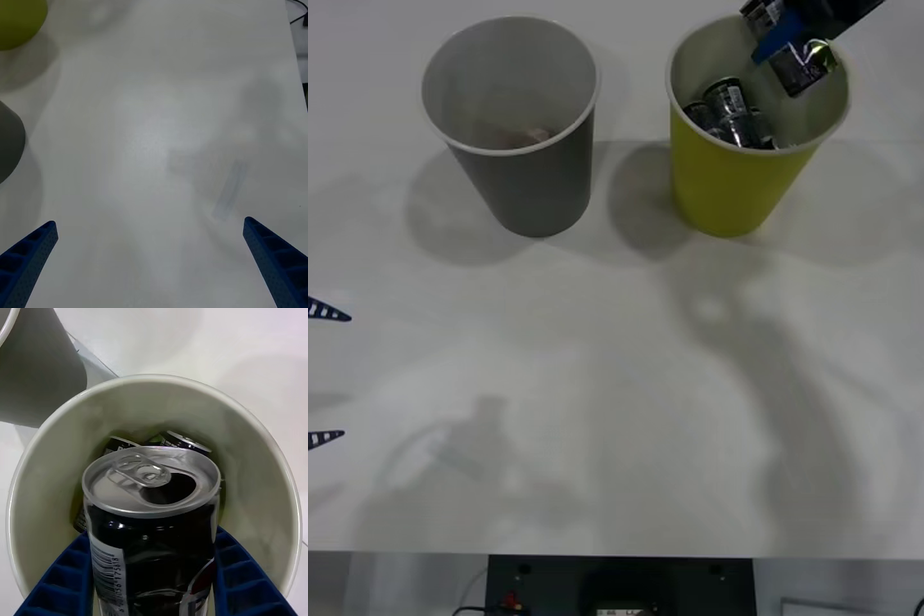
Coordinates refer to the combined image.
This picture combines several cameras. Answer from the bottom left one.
- the point at column 53, row 491 vs the point at column 127, row 361 farther: the point at column 127, row 361
- the point at column 238, row 368 observed depth: 40 centimeters
- depth to the point at column 35, row 449: 19 centimeters
- the point at column 153, row 346-the point at column 65, row 467 closer to camera: the point at column 65, row 467
- the point at column 127, row 361 ↔ the point at column 53, row 491 distance: 27 centimeters
- the point at column 280, row 434 distance from lens: 38 centimeters
